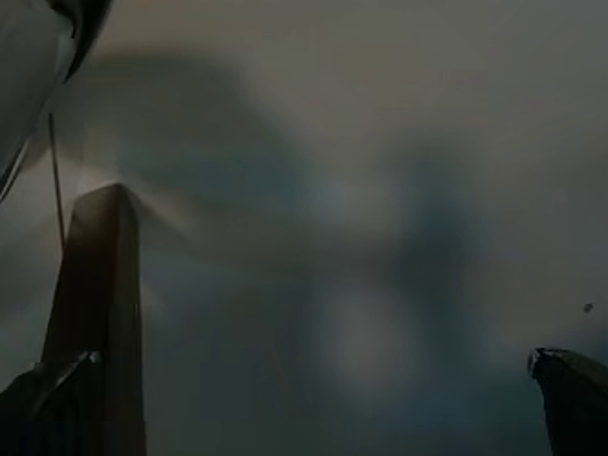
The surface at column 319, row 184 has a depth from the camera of 64.2 centimeters.
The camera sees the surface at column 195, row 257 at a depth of 63.5 centimeters.
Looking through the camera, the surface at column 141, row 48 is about 56.4 centimeters away.
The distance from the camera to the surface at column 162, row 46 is 56.7 centimeters.
